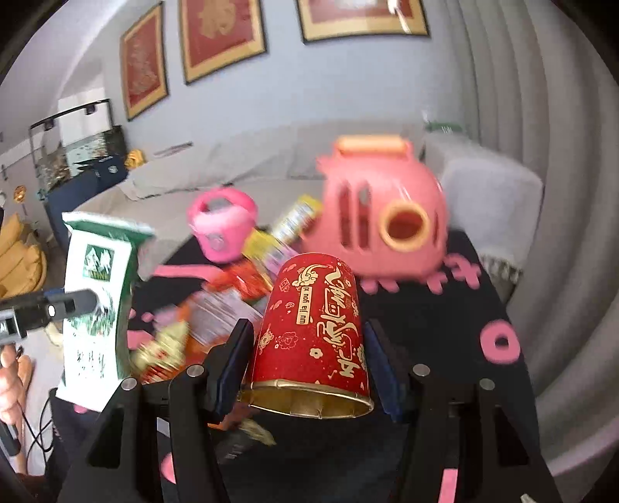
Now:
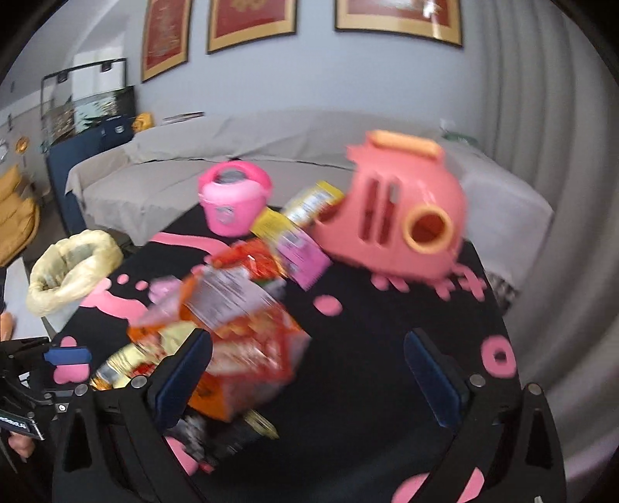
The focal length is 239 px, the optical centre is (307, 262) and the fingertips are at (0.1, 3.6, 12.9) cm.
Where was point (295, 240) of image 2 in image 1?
[281, 256]
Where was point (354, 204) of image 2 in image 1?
[330, 214]
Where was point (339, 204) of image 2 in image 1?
[317, 216]
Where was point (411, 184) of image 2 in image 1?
[381, 185]
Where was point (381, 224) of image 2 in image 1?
[359, 229]
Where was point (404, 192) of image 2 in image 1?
[374, 194]
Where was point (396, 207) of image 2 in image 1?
[370, 210]
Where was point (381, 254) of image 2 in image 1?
[364, 257]
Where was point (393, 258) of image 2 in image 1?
[377, 260]
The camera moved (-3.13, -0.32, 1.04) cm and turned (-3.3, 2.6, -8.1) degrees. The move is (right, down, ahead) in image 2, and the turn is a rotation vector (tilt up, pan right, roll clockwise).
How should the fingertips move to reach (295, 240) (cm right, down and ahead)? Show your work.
Same point in image 1: (281, 256)
Lens distortion: small
With the camera's turn undone = (281, 256) rotated by (3.3, -2.6, 8.1) degrees = (272, 238)
Shift in x = 272 - 295 = -23 px
Pixels from centre = 272 - 307 = -35 px
Depth = (focal length · move right - pixels from centre · move ahead) / shift = (239 · (-3.13) - (-35) · 1.04) / (-23) = (-748.07 - (-36.4)) / (-23) = -711.67 / (-23) = 30.9 cm
Right of the camera = (x - centre x) · depth / focal length = (295 - 307) · 30.9 / 239 = -1.6 cm
Down from the camera = (y - centre y) · depth / focal length = (240 - 262) · 30.9 / 239 = -2.8 cm
Offset = (right, down, depth) - fingertips = (-1.6, -2.8, 30.9) - (0.1, 3.6, 12.9) = (-1.7, -6.4, 18.0) cm
Would the fingertips close on that exact spot? no
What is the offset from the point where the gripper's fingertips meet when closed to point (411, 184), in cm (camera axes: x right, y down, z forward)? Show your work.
Same point in image 1: (381, 185)
Lens distortion: too large to triangulate
Estimated depth ≈ 23.1 cm
Right of the camera ≈ 11.3 cm
Down from the camera ≈ -8.5 cm
Offset = (right, down, depth) - fingertips = (11.3, -8.5, 23.1) - (0.1, 3.6, 12.9) = (11.2, -12.1, 10.2) cm
Would the fingertips close on that exact spot? no
